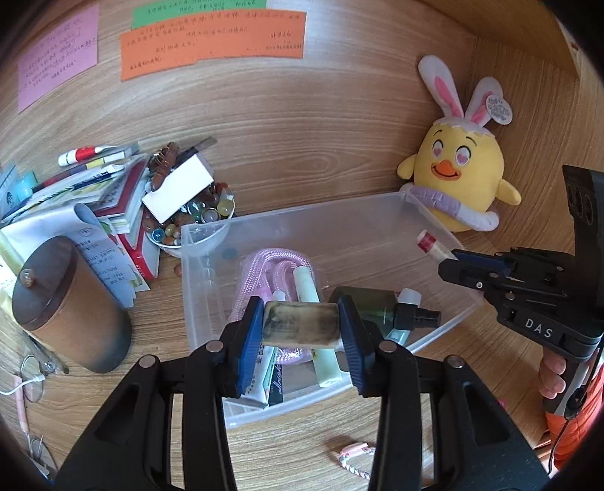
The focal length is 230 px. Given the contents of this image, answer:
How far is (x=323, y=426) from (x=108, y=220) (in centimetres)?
24.9

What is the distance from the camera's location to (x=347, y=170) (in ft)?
1.13

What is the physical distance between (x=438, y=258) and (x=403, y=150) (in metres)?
0.26

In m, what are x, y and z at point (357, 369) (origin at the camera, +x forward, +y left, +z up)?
(0.073, -0.020, -0.045)

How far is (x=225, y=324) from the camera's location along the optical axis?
0.664 ft

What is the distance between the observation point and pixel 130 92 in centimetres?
15.8

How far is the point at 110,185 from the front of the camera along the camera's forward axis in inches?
5.14

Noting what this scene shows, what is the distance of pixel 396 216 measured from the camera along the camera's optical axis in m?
0.28

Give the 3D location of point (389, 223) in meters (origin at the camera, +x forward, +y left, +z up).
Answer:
(0.286, -0.114, 0.028)

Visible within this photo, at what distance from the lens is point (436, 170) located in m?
0.28

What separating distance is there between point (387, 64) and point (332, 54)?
0.09 metres

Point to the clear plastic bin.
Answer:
(302,223)

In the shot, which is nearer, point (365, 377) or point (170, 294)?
point (365, 377)

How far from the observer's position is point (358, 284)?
25.0cm

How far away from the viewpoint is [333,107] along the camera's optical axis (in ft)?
0.87

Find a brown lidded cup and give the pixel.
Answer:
[71,302]

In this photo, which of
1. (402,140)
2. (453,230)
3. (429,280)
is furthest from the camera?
(402,140)

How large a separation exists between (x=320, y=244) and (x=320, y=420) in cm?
18.5

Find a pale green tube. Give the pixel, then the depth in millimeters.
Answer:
(307, 283), 190 millimeters

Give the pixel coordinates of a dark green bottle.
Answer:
[371, 302]

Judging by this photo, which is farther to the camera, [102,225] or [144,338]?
[144,338]

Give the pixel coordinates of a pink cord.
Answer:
(264, 267)
